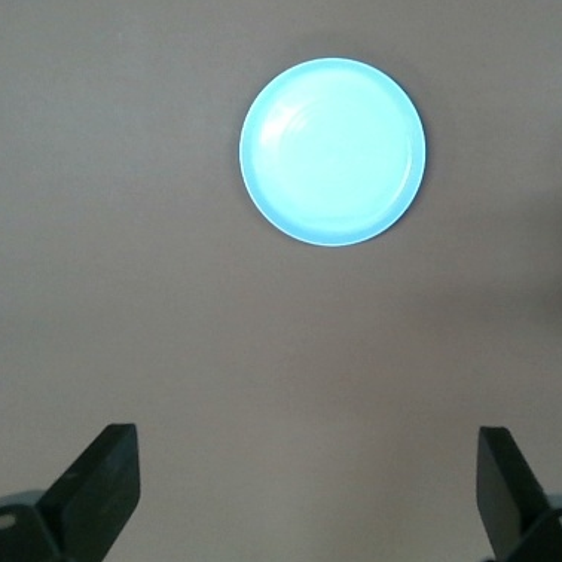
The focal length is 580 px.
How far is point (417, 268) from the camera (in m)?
0.60
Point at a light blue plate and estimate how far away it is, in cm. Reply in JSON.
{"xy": [333, 137], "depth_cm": 58.0}
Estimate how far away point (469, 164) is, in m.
0.59
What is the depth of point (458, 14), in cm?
56.5
